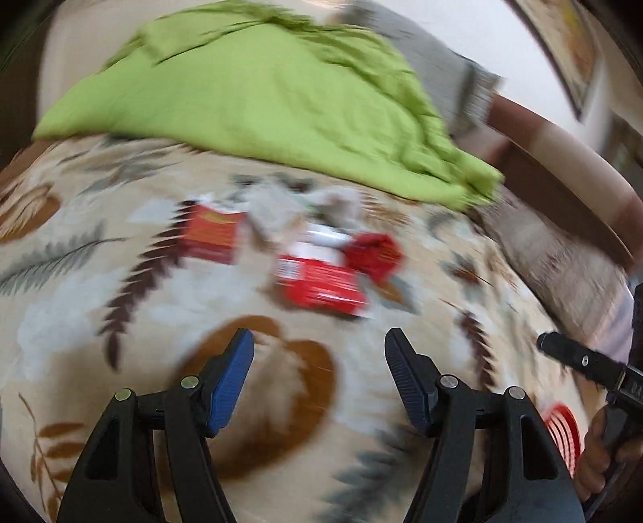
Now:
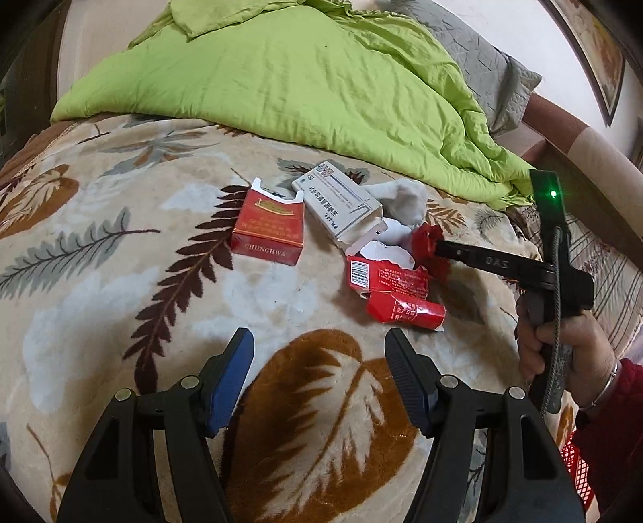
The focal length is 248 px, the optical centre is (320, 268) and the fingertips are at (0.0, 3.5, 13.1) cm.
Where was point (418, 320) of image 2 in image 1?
[340, 306]
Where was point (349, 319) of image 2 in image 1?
[276, 306]
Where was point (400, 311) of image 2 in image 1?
[323, 300]
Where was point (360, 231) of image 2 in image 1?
[291, 234]
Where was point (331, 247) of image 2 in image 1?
[268, 249]
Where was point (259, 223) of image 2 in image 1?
[205, 231]
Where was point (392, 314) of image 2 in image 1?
[315, 302]
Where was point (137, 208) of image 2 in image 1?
[109, 221]
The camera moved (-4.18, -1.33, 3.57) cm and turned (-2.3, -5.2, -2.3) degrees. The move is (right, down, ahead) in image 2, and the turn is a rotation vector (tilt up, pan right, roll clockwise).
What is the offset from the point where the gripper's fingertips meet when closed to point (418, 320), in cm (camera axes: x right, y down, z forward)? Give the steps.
In image 1: (340, 306)
Lens distortion: too large to triangulate
Estimated depth ≈ 18.0 cm
Right of the camera ≈ 7.7 cm
Down from the camera ≈ 4.1 cm
From the fingertips = (right, down, depth) − fingertips = (7.7, 4.1, 18.0) − (0.0, 3.5, 13.1) = (7.7, 0.6, 4.9) cm
Between the fingers? no
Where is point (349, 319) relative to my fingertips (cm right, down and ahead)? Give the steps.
In image 1: (276, 306)
Lens distortion: small
Corrected for the turn = (276, 306) rotated by (2.3, 5.2, 2.3) degrees = (298, 294)
Shift in x = 298 − 349 = -51 px
Pixels from centre = 298 − 320 = -22 px
Depth = (focal length × move right − pixels from centre × move ahead) ÷ shift = (248 × (-4.18) − (-22) × 3.57) ÷ (-51) = (-1036.64 − (-78.54)) ÷ (-51) = -958.1 ÷ (-51) = 18.8 cm
Right of the camera = (x − centre x) × depth ÷ focal length = (349 − 320) × 18.8 ÷ 248 = 2.2 cm
Down from the camera = (y − centre y) × depth ÷ focal length = (319 − 268) × 18.8 ÷ 248 = 3.9 cm
From the fingertips = (right, down, depth) − fingertips = (2.2, 3.9, 18.8) − (0.0, 3.5, 13.1) = (2.2, 0.4, 5.7) cm
Between the fingers? no
